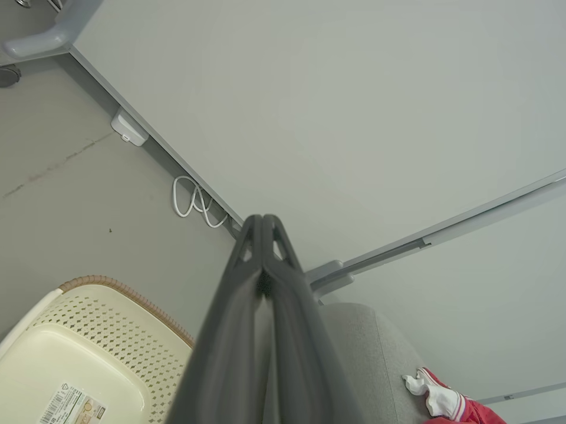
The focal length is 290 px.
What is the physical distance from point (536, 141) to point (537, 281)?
1.669ft

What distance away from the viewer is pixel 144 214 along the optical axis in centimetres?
68.7

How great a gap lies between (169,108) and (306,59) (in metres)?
0.355

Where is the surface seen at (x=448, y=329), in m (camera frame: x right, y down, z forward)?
(0.631, 0.447, 1.119)

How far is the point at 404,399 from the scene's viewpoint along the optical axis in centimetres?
54.4

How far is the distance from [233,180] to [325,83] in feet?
1.164

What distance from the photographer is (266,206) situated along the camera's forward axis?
858mm

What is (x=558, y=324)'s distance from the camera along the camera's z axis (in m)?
1.041

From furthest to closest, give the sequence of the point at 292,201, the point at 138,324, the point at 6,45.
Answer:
the point at 292,201 > the point at 6,45 > the point at 138,324

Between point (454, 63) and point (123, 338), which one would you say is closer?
point (123, 338)

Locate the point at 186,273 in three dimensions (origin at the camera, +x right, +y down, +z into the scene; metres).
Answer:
(-0.241, 0.153, 0.716)

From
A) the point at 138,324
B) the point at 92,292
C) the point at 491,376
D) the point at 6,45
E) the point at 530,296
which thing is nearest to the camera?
the point at 92,292

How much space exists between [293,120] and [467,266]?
2.368 feet

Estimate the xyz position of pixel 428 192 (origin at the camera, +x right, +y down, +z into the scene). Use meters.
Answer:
(0.394, -0.055, 0.794)

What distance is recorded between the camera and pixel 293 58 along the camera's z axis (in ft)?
2.034

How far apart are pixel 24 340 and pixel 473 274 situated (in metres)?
1.126

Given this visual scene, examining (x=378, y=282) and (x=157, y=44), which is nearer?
(x=157, y=44)

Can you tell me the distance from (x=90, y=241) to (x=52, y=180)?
0.467ft

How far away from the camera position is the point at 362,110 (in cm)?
67.6

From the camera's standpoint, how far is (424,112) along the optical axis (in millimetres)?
670

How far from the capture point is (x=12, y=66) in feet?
1.670

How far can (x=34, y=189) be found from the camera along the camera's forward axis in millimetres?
497

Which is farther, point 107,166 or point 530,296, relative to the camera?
point 530,296
